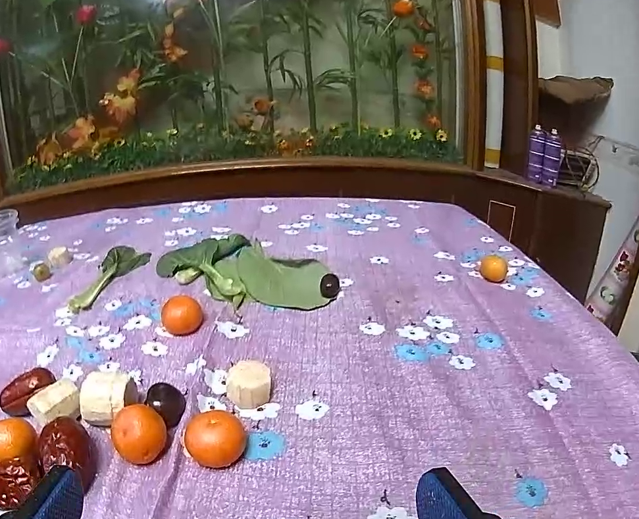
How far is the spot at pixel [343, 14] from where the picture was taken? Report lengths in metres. The spot at pixel [343, 14] sits 1.257 metres from the camera.
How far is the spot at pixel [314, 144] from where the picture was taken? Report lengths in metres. The spot at pixel [314, 144] sits 1.375 metres from the camera.
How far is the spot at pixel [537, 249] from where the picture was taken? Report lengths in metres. The spot at pixel [537, 249] sits 1.371 metres from the camera.
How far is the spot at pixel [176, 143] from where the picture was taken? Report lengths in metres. The spot at pixel [176, 143] sits 1.329 metres from the camera.
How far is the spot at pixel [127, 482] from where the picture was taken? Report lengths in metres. The spot at pixel [127, 482] sits 0.173 metres from the camera.
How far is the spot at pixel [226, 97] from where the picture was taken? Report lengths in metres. The spot at pixel [226, 97] sits 1.307 metres from the camera.
